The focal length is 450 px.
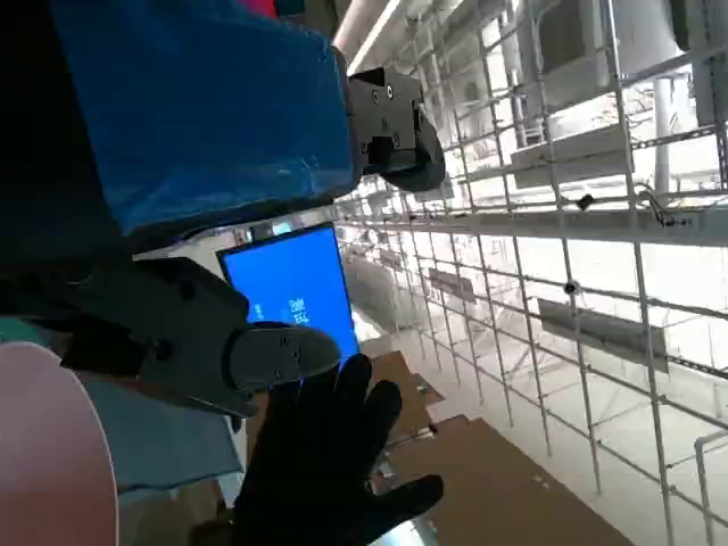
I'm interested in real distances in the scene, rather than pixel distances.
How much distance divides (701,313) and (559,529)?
152.1 centimetres

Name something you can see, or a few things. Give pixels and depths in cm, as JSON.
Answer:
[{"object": "blue screen", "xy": [290, 290], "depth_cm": 159.8}]

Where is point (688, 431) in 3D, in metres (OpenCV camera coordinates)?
(1.862, 0.888, 2.520)

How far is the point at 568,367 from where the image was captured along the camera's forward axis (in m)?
3.41

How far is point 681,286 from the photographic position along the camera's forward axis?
2405 millimetres

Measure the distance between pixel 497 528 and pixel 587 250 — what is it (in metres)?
1.87

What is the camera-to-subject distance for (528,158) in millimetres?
3214

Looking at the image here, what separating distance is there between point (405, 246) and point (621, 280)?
2905 mm

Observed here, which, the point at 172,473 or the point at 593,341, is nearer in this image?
the point at 172,473

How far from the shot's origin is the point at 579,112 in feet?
8.90

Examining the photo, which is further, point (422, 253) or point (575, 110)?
point (422, 253)

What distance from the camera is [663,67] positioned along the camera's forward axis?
2188 millimetres

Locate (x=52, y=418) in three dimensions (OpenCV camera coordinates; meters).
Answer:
(-0.204, 0.093, 0.290)

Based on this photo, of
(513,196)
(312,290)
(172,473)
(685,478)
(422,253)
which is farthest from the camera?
(422,253)

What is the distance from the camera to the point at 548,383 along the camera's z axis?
3.59 m

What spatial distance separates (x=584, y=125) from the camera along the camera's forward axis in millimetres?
2707

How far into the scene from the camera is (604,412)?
10.076ft

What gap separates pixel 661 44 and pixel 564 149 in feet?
2.52
